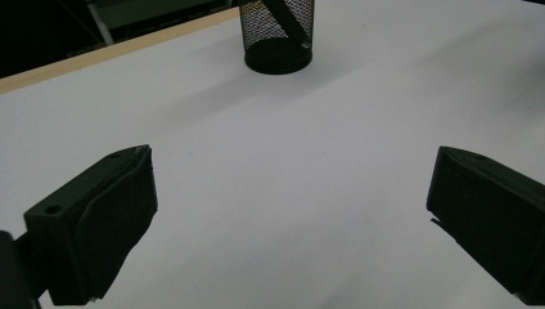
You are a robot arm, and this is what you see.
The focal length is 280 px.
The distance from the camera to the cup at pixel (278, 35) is 0.288 m.
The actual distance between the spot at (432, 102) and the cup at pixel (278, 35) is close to 0.168 m.
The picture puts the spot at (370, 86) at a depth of 0.294 m.
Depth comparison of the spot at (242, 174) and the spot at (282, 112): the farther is the spot at (282, 112).
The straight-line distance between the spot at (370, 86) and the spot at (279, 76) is 0.100 m.
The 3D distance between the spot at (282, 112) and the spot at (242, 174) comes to 0.082 m.
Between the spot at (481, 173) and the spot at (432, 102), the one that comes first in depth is the spot at (481, 173).
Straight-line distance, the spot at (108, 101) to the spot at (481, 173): 0.331 m.
